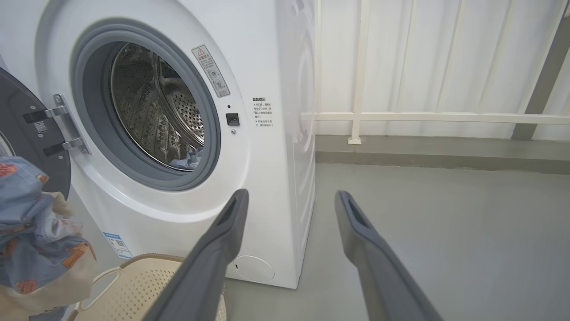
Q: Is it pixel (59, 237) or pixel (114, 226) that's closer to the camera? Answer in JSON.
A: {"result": "pixel (59, 237)"}
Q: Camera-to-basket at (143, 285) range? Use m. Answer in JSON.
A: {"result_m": 0.528}
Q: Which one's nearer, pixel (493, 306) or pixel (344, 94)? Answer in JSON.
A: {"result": "pixel (493, 306)"}
